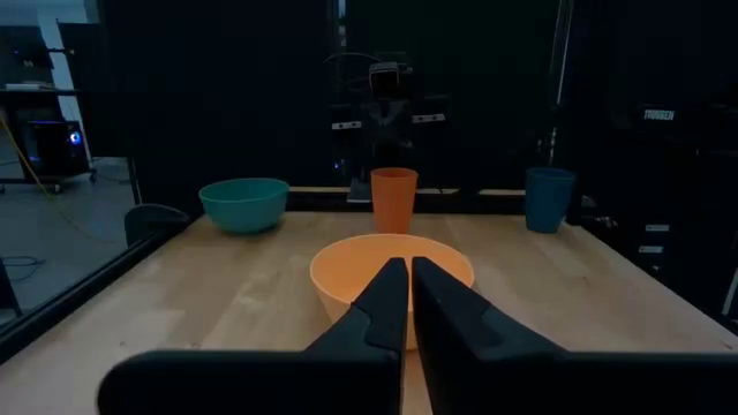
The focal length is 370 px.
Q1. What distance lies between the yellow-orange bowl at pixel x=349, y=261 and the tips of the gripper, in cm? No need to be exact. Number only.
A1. 30

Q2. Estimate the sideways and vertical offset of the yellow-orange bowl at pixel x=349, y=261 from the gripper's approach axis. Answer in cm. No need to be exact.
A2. left: 4 / down: 14

